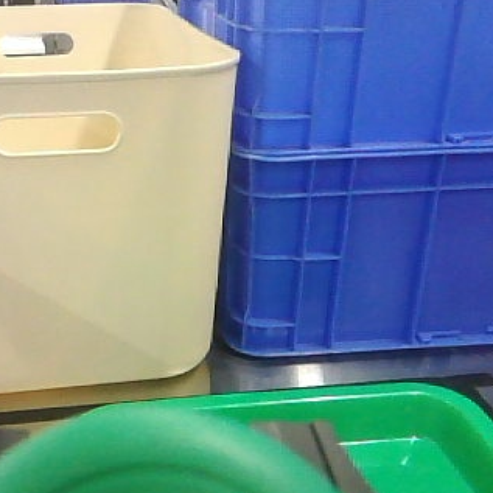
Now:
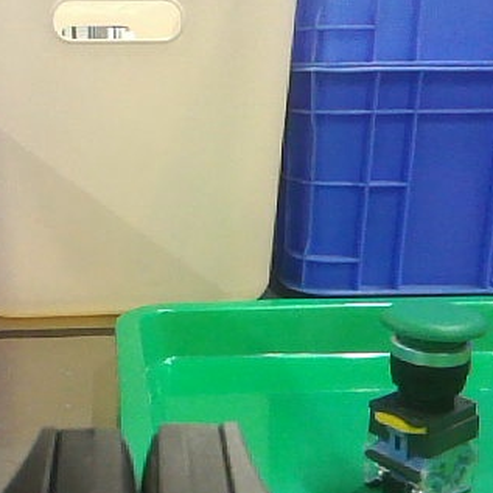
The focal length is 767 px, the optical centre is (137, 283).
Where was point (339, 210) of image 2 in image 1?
[277, 281]
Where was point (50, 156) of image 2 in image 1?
out of view
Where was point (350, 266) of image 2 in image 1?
[287, 329]
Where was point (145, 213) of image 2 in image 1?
[90, 304]
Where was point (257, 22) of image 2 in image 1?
[195, 129]
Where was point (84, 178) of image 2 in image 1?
[30, 277]
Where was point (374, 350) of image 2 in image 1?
hidden
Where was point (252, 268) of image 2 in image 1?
[195, 340]
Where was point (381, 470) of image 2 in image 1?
out of view
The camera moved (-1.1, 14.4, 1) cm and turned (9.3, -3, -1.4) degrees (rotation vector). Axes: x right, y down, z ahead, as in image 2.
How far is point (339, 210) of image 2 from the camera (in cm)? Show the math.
Match in image 1: (277, 281)
Lens distortion: small
With the camera's turn undone = (277, 281) rotated by (-9.3, 3, 1.4) degrees = (320, 411)
Parallax in y = 411 - 210 = 201 px
Pixels from centre = 411 - 283 = 128 px
Depth = (focal length * move down - pixels from centre * move ahead) / parallax = (767 * 14.4 - 128 * 1) / 201 = (11044.8 - 128) / 201 = 10916.8 / 201 = 54.3 cm
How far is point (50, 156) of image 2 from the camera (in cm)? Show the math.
Match in image 1: out of view, so can't triangulate
Depth by eye ≈ 48.5 cm
